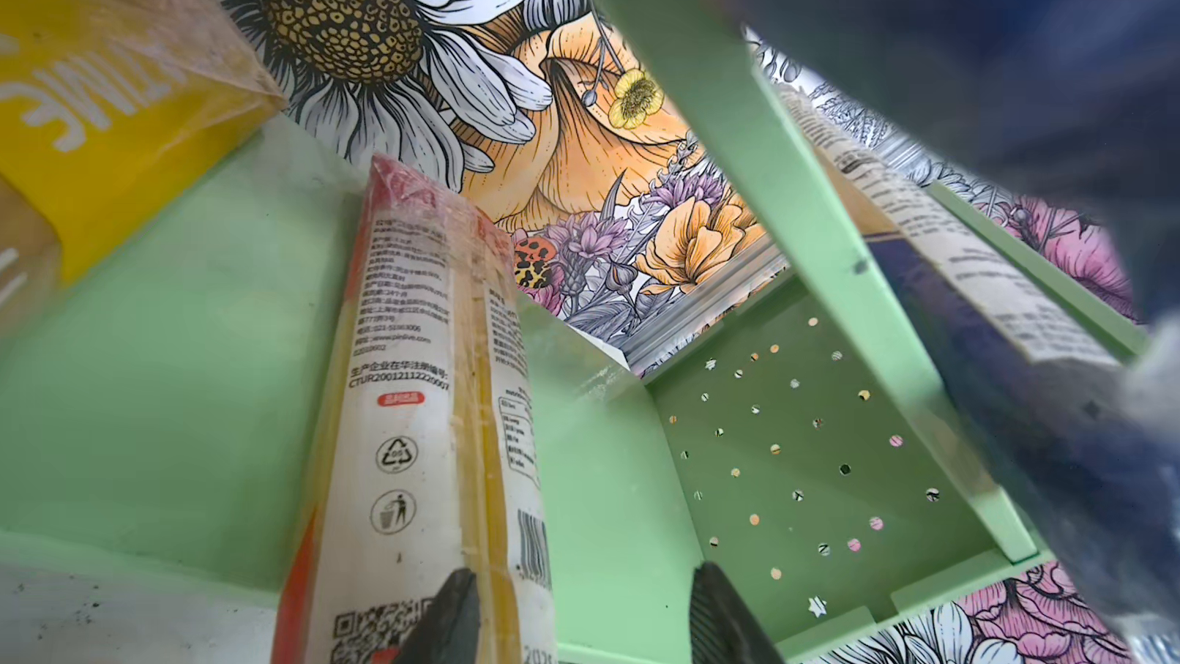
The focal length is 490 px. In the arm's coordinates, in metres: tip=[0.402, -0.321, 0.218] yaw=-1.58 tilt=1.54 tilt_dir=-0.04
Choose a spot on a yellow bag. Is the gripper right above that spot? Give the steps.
Yellow bag: pixel (85, 80)
Where the gripper would land: (583, 601)
Offset right in the image ≈ -0.143 m
Offset up in the image ≈ 0.082 m
Image right, in the arm's axes = (cos(yaw), sin(yaw)) = (cos(-1.58), sin(-1.58)) = (-0.009, -1.000)
Image up, in the arm's axes = (-sin(yaw), cos(yaw)) = (1.000, -0.009)
Move = offset right × image right + offset up × image up = -0.143 × (-0.009, -1.000) + 0.082 × (1.000, -0.009) = (0.083, 0.142) m
Goal = tip + move = (0.402, -0.321) + (0.083, 0.142) = (0.485, -0.179) m
Distance to move = √(0.083² + 0.142²) = 0.164 m
Lined up (within 0.02 m)? 0.164 ≥ 0.02, so no
